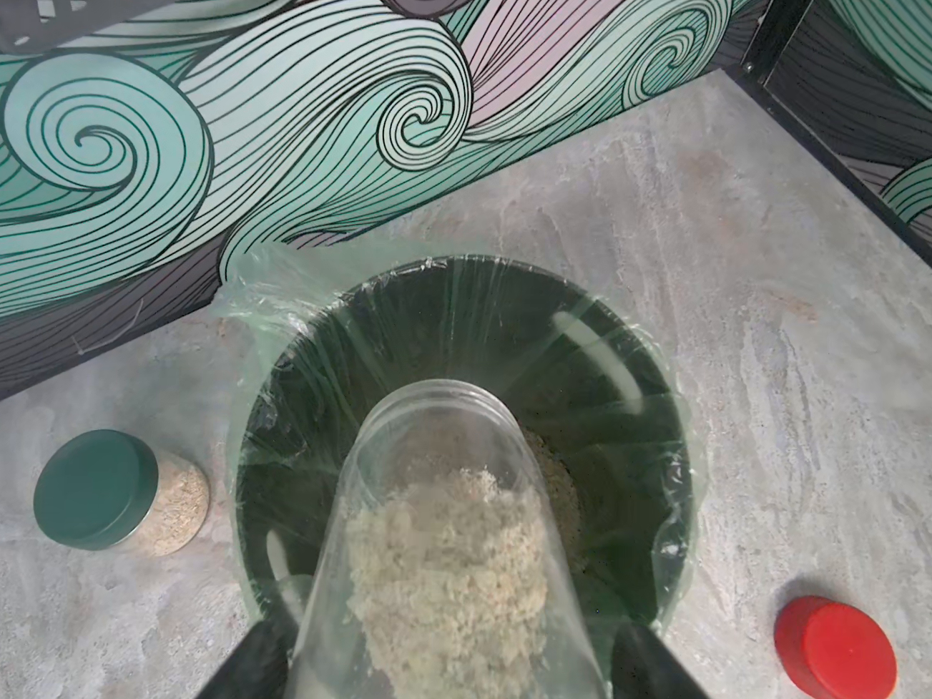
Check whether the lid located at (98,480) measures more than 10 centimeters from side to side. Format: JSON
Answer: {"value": false}
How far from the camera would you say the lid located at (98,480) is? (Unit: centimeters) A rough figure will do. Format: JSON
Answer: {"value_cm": 36}
